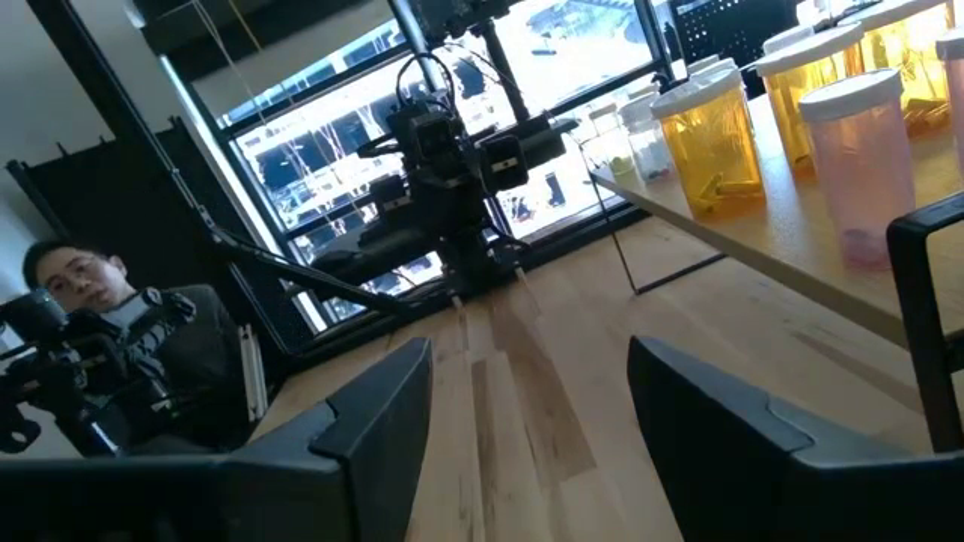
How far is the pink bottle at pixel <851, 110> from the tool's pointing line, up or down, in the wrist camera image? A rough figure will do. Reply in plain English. 5 cm up in the wrist view.
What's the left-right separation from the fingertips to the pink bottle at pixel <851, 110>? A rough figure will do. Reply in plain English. Should be 10 cm right.
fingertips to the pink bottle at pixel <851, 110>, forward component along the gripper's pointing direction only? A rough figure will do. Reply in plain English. That'd be 6 cm.
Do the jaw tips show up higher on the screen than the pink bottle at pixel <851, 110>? No.
